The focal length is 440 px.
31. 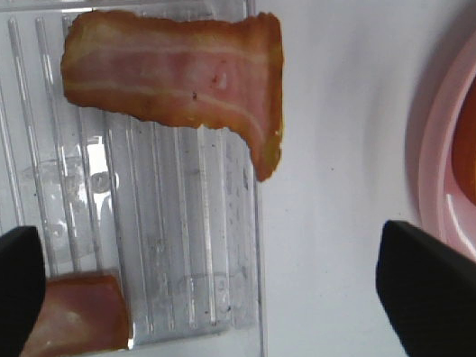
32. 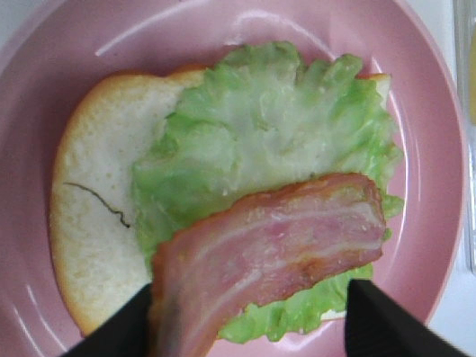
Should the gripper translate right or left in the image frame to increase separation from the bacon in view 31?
right
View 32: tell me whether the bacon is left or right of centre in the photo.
right
